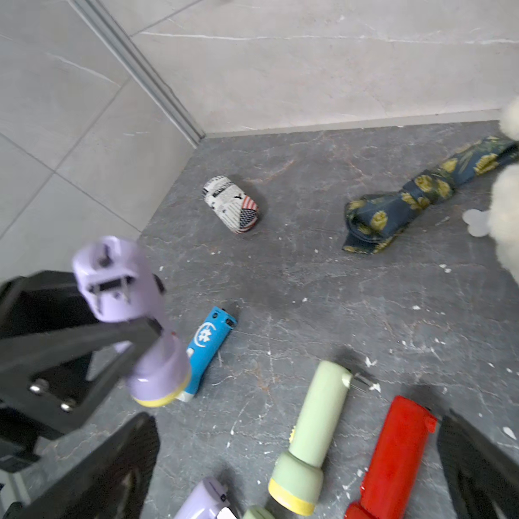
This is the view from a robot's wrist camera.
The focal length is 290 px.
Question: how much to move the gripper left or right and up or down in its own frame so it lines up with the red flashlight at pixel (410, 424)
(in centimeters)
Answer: Move 9 centimeters right and 13 centimeters down.

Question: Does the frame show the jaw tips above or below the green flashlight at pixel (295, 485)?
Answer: In the frame, the jaw tips are above the green flashlight at pixel (295, 485).

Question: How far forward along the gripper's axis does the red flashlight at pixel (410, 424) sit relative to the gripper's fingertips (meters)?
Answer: Roughly 0.10 meters.

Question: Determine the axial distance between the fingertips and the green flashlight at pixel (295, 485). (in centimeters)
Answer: That'd be 8 centimeters.

